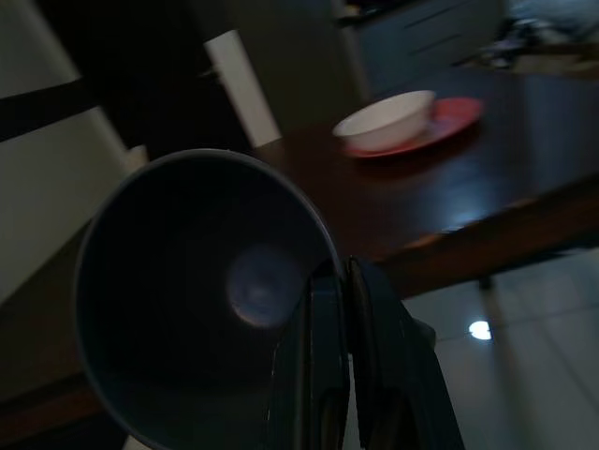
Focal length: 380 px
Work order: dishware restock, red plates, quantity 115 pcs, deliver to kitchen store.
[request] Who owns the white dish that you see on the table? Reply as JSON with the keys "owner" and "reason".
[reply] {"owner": null, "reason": "I can't tell who owns it from a photo."}
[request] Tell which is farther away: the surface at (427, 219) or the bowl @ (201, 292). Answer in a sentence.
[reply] The surface at (427, 219) is further away.
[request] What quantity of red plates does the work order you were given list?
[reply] 115 pcs
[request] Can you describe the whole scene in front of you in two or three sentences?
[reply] I'm in a dimly lit room, with a dark, round, open vessel at my gripper's fingers. Beyond it is a dark wooden table with a white bowl sitting on a red plate. Pale floor tiles show below the table, with a bright reflection on them.
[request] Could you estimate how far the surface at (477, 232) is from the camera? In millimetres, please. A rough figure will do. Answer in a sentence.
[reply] The camera is 359 millimetres from the surface at (477, 232).
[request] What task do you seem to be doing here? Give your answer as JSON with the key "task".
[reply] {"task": "handling a dark, round, open vessel beside a dining table"}
